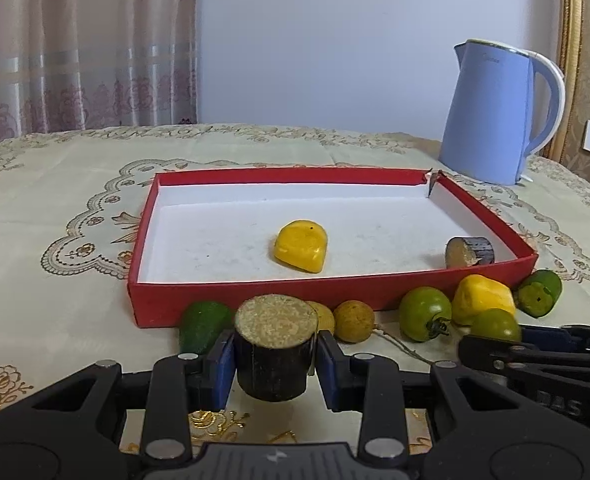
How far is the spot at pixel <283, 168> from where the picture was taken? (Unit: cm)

Roughly 37.9 cm.

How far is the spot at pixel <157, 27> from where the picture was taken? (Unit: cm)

Roughly 108.7 cm.

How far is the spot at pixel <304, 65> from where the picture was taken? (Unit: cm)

Roughly 121.4 cm.

